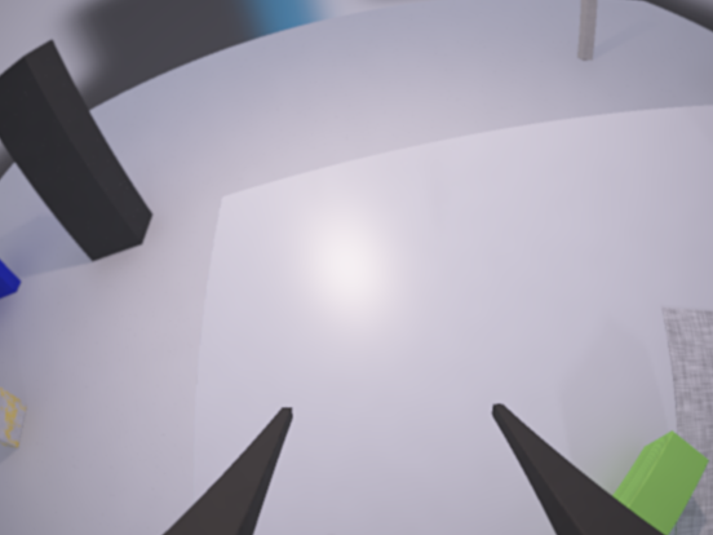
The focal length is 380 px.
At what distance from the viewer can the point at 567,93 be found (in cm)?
155.9

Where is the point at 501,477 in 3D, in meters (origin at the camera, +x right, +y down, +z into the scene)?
(0.076, 0.111, 0.166)

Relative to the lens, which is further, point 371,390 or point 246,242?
point 246,242

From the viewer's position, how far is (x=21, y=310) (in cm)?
132.2

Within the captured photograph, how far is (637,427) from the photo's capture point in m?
0.159

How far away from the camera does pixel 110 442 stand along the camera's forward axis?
2.762ft

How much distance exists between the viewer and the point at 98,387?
973 mm

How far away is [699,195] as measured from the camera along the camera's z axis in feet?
0.823

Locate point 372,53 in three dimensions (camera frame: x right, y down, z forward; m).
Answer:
(0.107, -1.483, 2.314)

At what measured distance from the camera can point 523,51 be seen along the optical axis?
6.577ft

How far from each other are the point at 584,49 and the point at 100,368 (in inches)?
115.86

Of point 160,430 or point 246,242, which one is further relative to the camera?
point 160,430

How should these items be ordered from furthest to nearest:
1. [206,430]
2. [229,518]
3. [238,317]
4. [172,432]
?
[172,432] → [238,317] → [206,430] → [229,518]

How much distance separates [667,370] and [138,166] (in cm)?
239.9

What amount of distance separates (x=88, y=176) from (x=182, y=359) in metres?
0.775

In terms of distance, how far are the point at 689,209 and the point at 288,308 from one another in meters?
0.361

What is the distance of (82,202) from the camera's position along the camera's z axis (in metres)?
1.177
